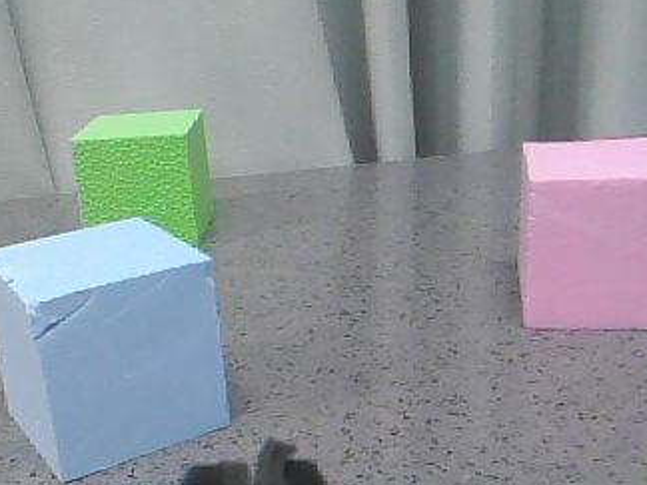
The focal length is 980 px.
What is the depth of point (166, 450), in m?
0.32
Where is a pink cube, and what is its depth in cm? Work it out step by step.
Pixel: (614, 234)
Opposite edges: (616, 140), (616, 328)
Size in pixels = 328 − 140 = 188 px
Physical size ≈ 7.5 cm
Distance from the camera = focal length × physical size ÷ size in pixels = 980 × 7.5 ÷ 188 = 39.1 cm
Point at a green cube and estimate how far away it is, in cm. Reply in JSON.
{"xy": [138, 162], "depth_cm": 49.6}
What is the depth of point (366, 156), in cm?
66.0
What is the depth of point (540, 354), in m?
0.36
